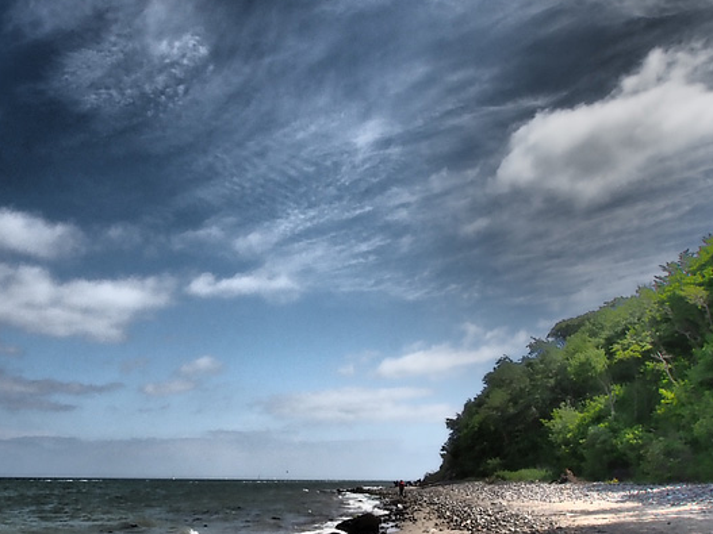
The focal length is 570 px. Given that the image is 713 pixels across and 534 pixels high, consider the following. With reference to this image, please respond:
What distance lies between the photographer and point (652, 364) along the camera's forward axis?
4745 cm

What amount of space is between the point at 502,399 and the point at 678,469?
1501 inches

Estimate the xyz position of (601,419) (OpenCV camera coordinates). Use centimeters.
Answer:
(2072, 1375, 5288)

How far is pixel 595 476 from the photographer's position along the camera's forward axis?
159ft

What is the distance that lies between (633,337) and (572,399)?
18027 millimetres

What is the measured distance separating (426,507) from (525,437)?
33.0 meters

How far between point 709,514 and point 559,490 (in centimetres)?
2552

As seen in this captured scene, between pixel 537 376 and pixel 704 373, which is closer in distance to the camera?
pixel 704 373

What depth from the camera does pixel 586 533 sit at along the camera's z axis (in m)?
17.9

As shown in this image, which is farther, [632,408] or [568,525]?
[632,408]

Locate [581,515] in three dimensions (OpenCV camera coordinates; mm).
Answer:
(8558, 9921, 23252)

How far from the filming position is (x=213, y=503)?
63.1m

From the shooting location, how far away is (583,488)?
40.3 meters

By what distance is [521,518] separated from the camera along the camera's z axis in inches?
997

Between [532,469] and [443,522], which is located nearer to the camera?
[443,522]

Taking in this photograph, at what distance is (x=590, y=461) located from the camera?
48.3m

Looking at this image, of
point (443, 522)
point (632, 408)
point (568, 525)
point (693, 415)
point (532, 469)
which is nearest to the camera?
point (568, 525)

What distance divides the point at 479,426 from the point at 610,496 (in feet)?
165

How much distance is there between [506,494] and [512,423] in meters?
31.7

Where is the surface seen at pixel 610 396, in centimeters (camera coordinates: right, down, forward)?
(2087, 1141, 5163)

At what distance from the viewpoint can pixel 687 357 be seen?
47446mm

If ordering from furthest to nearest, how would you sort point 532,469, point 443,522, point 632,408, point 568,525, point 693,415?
point 532,469, point 632,408, point 693,415, point 443,522, point 568,525

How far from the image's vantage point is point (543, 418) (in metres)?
69.7
